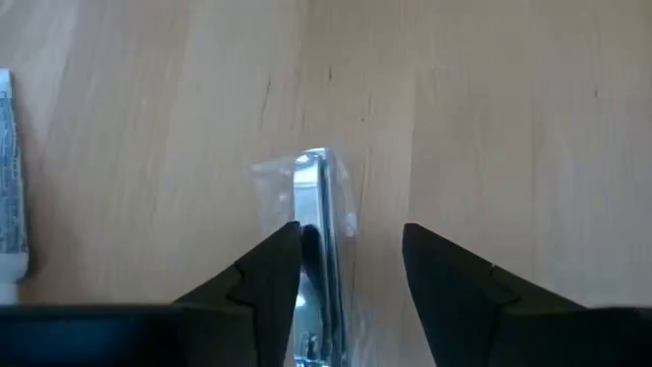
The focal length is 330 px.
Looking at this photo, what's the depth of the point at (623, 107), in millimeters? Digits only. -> 128
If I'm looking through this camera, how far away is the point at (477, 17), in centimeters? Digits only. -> 13.4
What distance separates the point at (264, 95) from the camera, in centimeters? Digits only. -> 12.8
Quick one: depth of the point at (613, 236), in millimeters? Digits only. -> 120
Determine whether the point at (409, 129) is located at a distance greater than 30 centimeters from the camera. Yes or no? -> no
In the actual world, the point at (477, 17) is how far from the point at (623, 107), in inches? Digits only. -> 2.6
